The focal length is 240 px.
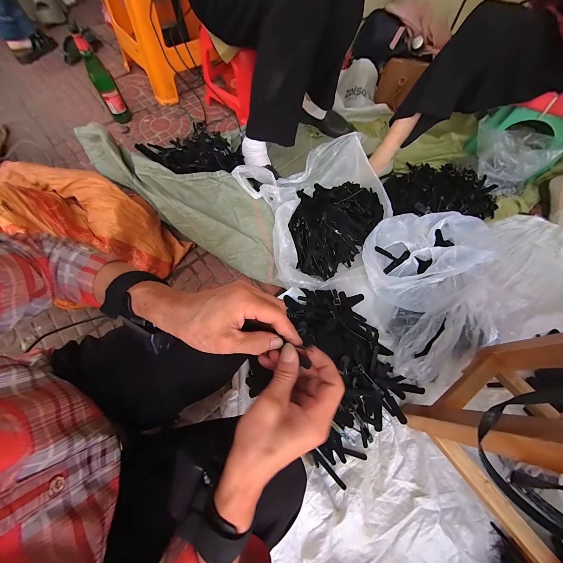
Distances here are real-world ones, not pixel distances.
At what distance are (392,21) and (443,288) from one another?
115.1 centimetres

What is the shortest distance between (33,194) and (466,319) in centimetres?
101.0

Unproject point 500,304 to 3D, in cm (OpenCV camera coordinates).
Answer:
(51.7, 5.5, 56.1)

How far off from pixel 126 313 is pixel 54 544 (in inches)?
7.03

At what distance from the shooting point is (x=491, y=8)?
48.3cm

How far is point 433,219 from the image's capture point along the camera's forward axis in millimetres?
669

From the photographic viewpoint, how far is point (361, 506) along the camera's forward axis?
1.509 ft

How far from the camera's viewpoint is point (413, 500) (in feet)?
1.53

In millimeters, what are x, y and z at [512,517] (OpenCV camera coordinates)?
(383, 390, 393)

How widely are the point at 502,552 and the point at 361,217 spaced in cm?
73.8

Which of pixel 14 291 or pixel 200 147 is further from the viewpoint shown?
pixel 200 147

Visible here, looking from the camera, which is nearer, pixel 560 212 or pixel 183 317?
pixel 183 317

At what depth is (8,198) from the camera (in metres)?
0.48

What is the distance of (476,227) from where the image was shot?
648 mm

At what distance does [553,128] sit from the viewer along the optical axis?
2.331ft

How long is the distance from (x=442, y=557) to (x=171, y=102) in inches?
61.43

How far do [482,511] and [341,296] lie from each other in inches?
19.64

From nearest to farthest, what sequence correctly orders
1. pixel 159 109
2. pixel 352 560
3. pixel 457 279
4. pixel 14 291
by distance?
pixel 14 291, pixel 352 560, pixel 457 279, pixel 159 109

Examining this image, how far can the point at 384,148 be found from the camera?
73.4cm

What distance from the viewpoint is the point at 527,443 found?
0.845 feet

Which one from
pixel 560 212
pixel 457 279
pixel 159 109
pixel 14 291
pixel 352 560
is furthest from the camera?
pixel 159 109

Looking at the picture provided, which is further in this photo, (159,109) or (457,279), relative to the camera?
(159,109)

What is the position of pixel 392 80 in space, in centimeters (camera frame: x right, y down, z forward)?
(41.3, -74.4, 88.1)
